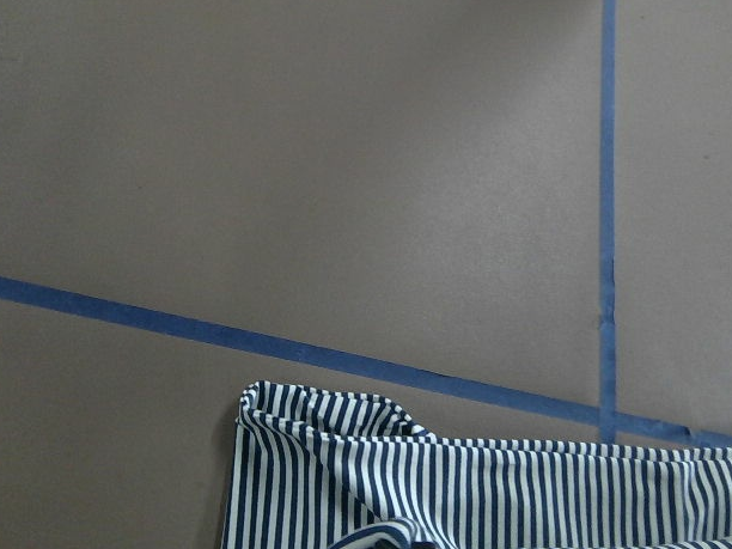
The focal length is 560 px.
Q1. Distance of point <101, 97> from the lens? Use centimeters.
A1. approx. 30.2 cm

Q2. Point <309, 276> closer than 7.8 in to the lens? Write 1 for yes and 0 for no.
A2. 0

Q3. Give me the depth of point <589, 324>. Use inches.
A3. approx. 12.4 in

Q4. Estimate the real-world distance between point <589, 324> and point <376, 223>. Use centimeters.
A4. approx. 13.4 cm

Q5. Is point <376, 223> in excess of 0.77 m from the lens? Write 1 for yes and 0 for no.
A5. 0

